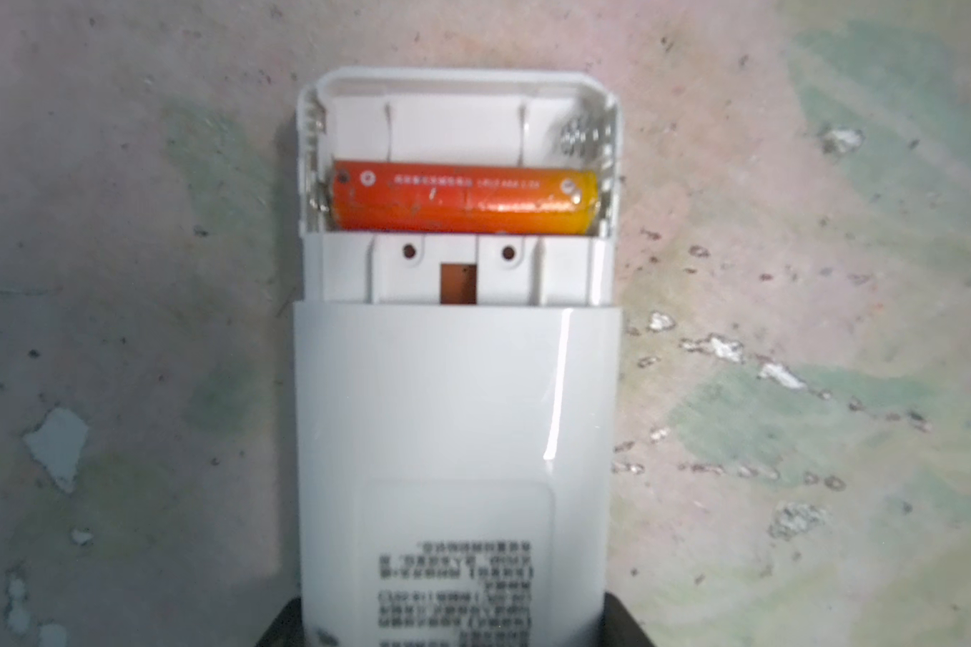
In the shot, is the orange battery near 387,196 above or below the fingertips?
Above.
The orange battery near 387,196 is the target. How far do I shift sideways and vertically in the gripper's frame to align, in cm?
Left by 0.9 cm, up by 7.2 cm.
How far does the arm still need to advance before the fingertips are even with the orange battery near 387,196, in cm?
Roughly 1.8 cm.
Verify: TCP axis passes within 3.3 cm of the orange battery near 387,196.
No.
